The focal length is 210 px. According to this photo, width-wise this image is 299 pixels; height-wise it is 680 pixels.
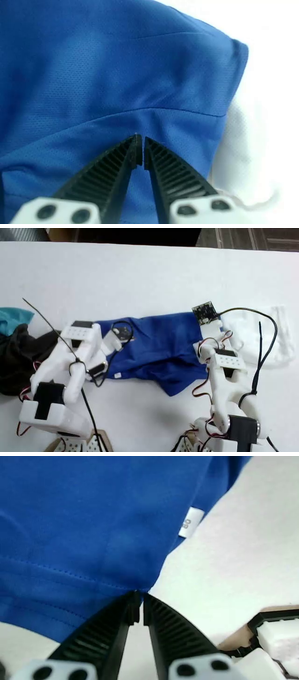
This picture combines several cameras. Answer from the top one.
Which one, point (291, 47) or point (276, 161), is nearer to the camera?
point (276, 161)

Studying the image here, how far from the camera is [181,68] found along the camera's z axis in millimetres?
136

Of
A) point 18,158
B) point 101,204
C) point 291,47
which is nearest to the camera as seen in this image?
point 101,204

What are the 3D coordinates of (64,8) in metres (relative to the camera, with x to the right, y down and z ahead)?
(-0.054, -0.062, 0.127)

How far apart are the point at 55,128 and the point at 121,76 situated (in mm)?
52

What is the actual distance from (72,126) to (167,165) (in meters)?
0.066

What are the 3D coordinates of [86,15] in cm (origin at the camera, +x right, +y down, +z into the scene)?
(-4.1, -5.9, 12.9)

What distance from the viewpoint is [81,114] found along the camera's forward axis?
5.19 inches

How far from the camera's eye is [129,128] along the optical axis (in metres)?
0.136

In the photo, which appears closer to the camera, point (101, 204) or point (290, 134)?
point (101, 204)

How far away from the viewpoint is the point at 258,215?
125 mm

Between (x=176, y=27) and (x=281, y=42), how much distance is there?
97mm

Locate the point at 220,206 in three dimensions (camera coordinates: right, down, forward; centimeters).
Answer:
(2.4, 3.4, 7.7)

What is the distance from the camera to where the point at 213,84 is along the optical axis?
0.134 meters

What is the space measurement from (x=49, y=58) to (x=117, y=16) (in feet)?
0.160

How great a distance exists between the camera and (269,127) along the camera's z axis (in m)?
0.137

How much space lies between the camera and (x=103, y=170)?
0.323ft

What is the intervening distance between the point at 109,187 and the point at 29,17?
0.108 m

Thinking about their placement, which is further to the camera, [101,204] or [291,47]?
[291,47]

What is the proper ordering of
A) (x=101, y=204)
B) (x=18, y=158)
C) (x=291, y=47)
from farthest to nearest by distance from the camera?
(x=291, y=47) > (x=18, y=158) > (x=101, y=204)

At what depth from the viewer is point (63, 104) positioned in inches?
5.05

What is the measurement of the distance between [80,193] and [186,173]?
0.047m

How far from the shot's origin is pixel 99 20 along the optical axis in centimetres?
13.1
